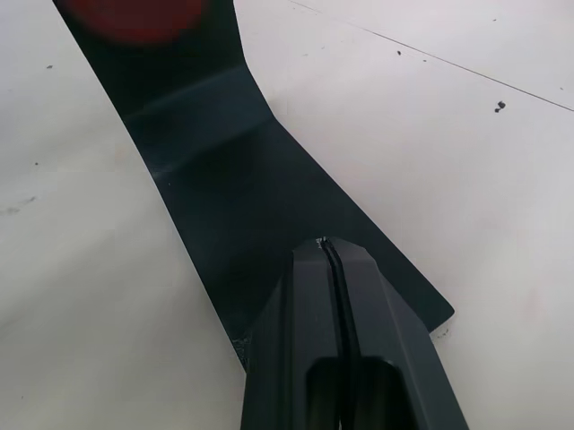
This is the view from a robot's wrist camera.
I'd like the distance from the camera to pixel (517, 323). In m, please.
Close to 0.095 m.
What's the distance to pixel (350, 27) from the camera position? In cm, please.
I'd estimate 19.1 cm.
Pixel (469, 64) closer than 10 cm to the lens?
no
